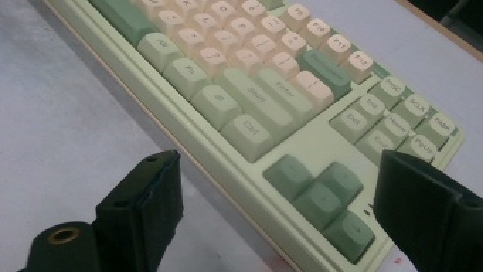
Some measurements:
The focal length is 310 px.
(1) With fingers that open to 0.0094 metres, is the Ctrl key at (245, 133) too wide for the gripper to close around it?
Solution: Yes
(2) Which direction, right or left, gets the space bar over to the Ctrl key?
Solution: Right
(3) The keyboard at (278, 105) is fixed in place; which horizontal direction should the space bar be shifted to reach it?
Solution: Right
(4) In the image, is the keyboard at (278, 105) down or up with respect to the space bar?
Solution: Down
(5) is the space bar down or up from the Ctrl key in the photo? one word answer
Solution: Up
